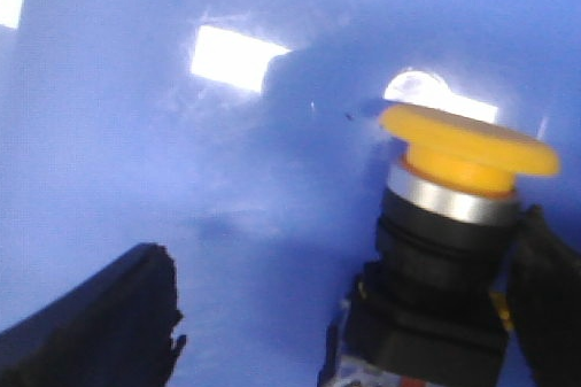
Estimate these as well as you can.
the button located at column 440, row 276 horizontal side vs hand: right
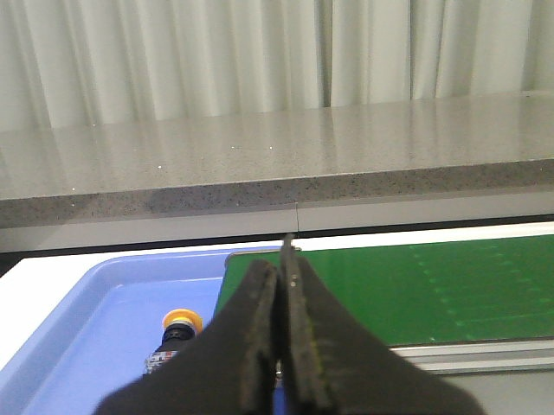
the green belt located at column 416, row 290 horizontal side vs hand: right
